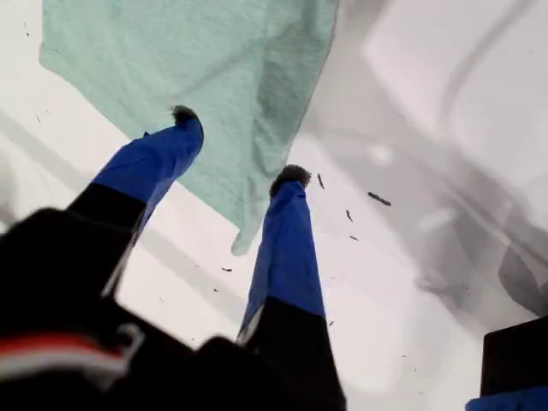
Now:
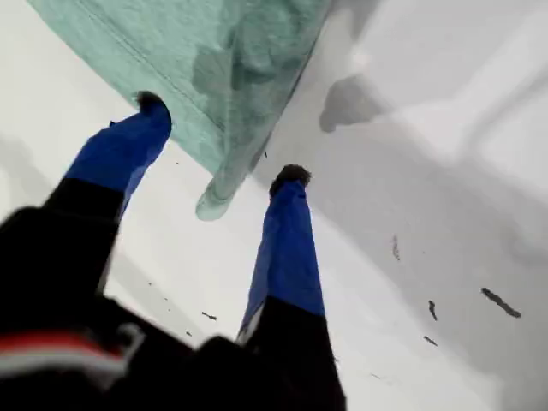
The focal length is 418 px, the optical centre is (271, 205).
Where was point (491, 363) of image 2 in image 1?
[408, 238]
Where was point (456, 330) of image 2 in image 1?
[383, 219]
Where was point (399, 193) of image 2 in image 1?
[332, 133]
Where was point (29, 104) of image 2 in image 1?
[106, 132]
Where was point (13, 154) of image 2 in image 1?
[91, 173]
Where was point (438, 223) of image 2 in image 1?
[356, 146]
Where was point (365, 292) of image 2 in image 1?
[326, 209]
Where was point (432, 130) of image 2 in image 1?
[340, 89]
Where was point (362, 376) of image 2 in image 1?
[337, 281]
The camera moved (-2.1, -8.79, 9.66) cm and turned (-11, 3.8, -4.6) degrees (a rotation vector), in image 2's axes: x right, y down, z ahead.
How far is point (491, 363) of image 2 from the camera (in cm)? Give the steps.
Match in image 1: (408, 238)
Lens distortion: small
Without the rotation = (408, 238) rotated by (11, -3.8, 4.6) degrees = (378, 167)
Shift in y = 167 - 363 = -196 px
Pixels from centre = 167 - 205 = -38 px
Depth = (focal length · move down - pixels from centre · move ahead) / shift = (418 · (-8.79) - (-38) · 9.66) / (-196) = (-3674.22 - (-367.08)) / (-196) = -3307.14 / (-196) = 16.9 cm
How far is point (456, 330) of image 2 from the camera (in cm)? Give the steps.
Match in image 1: (383, 219)
Lens distortion: small
Without the rotation = (383, 219) rotated by (11, -3.8, 4.6) degrees = (356, 147)
Shift in y = 147 - 330 = -183 px
Pixels from centre = 147 - 205 = -58 px
Depth = (focal length · move down - pixels from centre · move ahead) / shift = (418 · (-8.79) - (-58) · 9.66) / (-183) = (-3674.22 - (-560.28)) / (-183) = -3113.94 / (-183) = 17.0 cm
